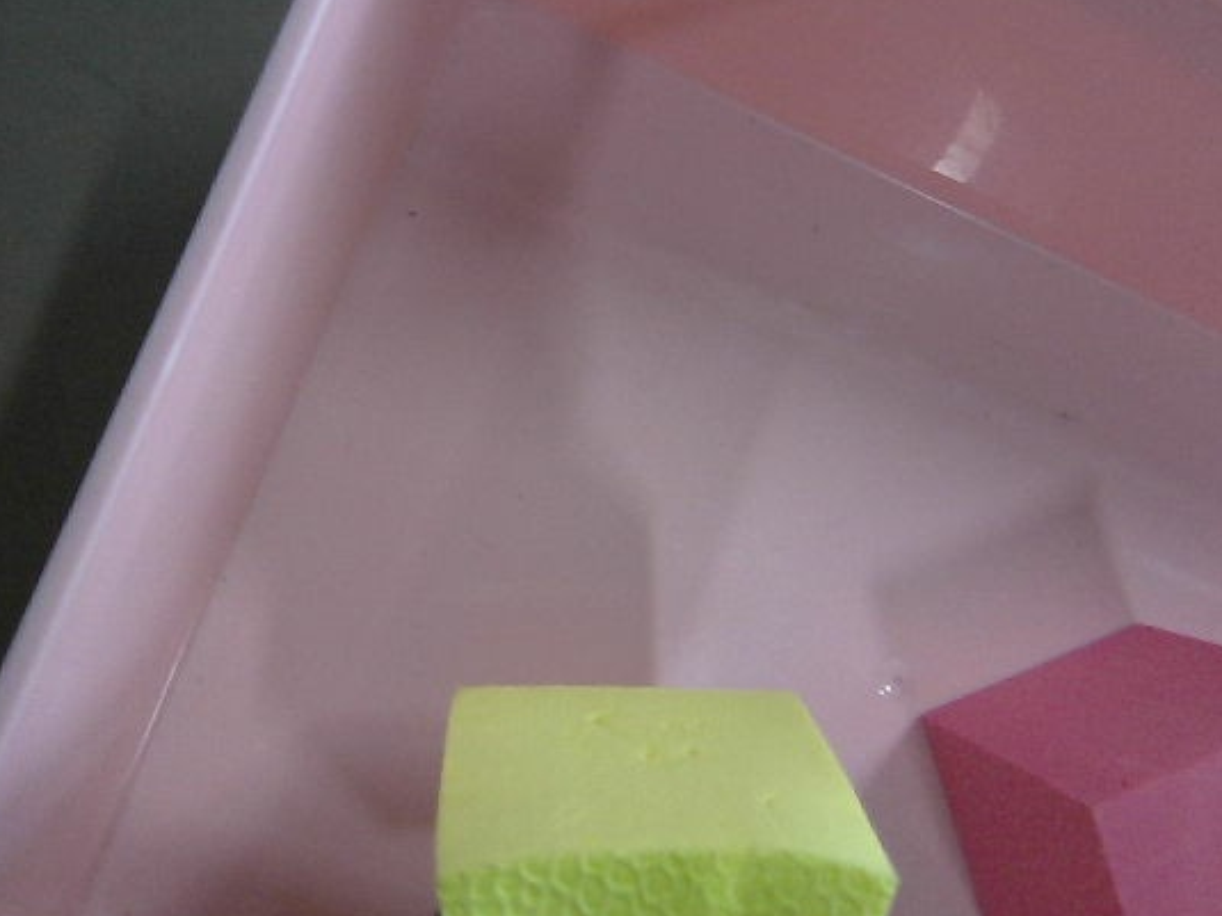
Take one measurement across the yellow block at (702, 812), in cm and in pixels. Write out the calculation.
True size: about 6.1 cm
Endpoints: (439, 812), (864, 812)
Size in the image = 864 - 439 = 425 px
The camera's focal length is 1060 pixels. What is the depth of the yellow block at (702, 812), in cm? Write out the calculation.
Depth = focal length * true size / size in the image = 1060 * 6.1 / 425 = 15.2 cm
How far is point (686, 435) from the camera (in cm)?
24.4
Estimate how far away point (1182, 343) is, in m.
0.27
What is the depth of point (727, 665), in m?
0.24
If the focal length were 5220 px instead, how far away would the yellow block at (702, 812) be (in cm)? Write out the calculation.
Depth = focal length * true size / size in the image = 5220 * 6.1 / 425 = 74.9 cm
